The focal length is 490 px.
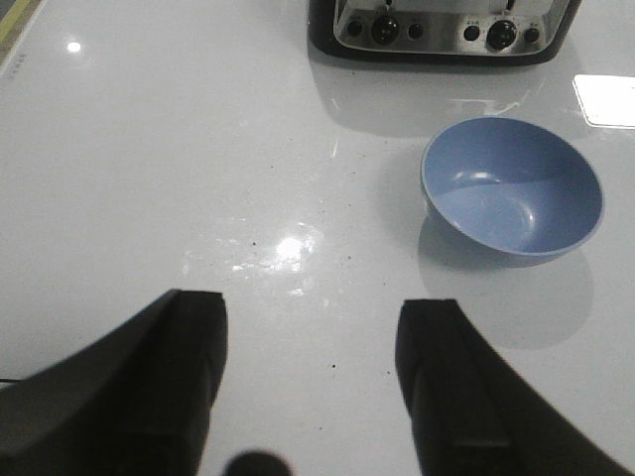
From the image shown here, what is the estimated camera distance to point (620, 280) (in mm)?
385

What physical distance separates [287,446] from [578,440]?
27.1cm

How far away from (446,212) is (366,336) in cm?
13.3

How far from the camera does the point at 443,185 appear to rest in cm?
42.0

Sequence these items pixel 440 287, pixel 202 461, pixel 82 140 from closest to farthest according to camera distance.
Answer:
1. pixel 202 461
2. pixel 440 287
3. pixel 82 140

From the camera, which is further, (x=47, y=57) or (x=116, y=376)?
(x=47, y=57)

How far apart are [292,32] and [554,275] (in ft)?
1.226

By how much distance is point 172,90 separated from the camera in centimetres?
49.3

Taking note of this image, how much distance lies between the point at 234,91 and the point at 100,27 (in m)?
0.186

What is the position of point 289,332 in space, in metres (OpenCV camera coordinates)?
(-0.021, 0.084, 0.351)

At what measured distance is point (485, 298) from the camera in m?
0.372

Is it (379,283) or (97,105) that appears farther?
(97,105)

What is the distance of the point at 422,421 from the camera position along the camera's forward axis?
89mm

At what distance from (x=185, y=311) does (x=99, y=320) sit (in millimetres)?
285

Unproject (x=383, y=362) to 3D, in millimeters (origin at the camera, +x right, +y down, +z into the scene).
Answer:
(46, 103, 341)

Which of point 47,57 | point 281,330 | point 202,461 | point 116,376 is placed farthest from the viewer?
point 47,57

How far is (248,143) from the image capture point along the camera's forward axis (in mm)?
456

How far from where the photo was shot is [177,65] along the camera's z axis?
1.689ft

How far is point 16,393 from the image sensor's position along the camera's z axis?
0.072 metres

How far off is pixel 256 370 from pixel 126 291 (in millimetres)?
117

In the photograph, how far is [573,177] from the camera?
1.272 ft

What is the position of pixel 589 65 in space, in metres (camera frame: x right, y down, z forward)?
(0.296, -0.163, 0.535)
